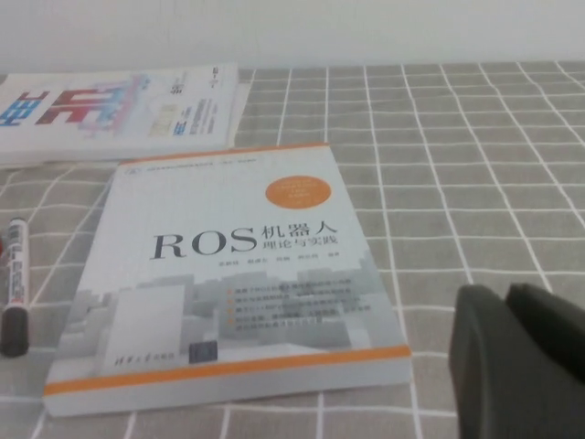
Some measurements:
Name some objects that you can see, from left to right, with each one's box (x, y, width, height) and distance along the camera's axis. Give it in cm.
white ROS book: [0, 64, 239, 101]; 58.8 cm
white ROS book: [44, 144, 367, 272]; 34.6 cm

